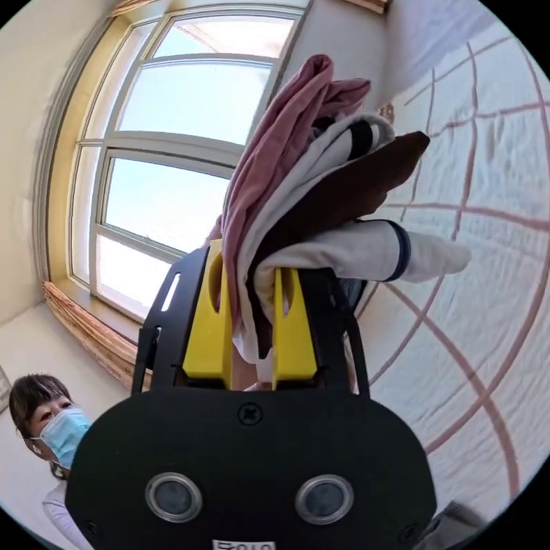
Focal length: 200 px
I want the one farther from the camera, the spot at pixel x=218, y=200 or the spot at pixel x=371, y=363. spot at pixel x=218, y=200
Give me the range from the camera to the spot at pixel x=112, y=284. Give it in cm. Leave out the unit. 139.1
Can you measure the spot at pixel x=125, y=263 to the spot at pixel x=173, y=151 (cm)? Leave out the unit. 96.9
